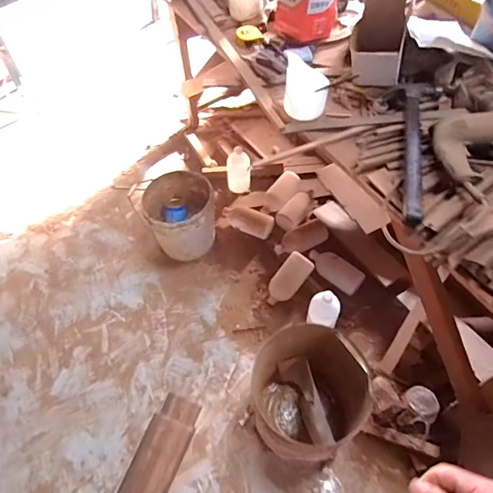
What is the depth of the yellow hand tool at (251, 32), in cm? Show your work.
Opposite edges: (236, 35), (261, 32)
Real size across the line of sight ≈ 7.0 cm
Size in the image = √((261 − 236)² + (35 − 32)²) = 25 px
Focal length ≈ 400 px
Distance from the camera = focal length × real size / size in the image = 400 × 7.0 / 25 = 112.0 cm
